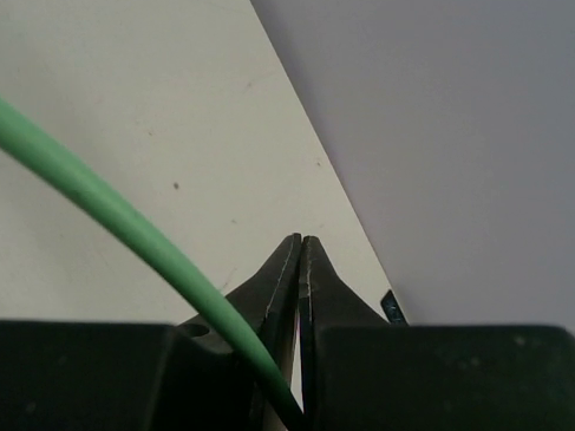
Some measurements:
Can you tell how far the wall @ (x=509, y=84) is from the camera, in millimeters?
430 millimeters
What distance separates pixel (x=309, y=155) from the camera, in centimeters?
58.9 centimeters
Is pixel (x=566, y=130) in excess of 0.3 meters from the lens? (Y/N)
Y
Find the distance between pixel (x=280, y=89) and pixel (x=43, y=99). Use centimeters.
27.2 centimeters
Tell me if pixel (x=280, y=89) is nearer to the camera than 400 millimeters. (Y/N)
N
